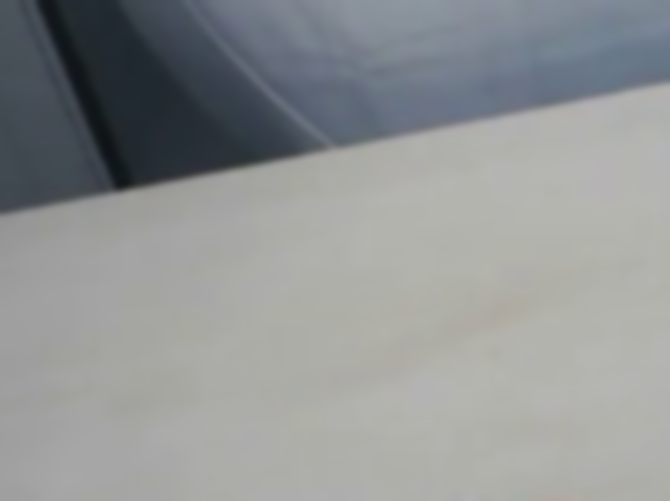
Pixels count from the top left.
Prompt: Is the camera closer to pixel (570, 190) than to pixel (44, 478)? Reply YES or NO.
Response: NO

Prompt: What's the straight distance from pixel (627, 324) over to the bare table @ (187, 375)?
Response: 18.9 centimeters

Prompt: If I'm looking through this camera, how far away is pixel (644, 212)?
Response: 57.7 centimeters

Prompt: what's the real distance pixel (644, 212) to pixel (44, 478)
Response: 28.3 centimeters

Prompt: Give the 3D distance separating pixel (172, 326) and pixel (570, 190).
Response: 20.1 centimeters

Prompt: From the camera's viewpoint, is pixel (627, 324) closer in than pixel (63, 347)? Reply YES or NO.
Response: YES

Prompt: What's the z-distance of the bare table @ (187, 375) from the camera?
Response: 55.6 centimeters

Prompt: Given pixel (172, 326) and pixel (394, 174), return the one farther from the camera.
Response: Pixel (394, 174)

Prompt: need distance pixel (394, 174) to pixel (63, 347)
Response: 19.6 centimeters

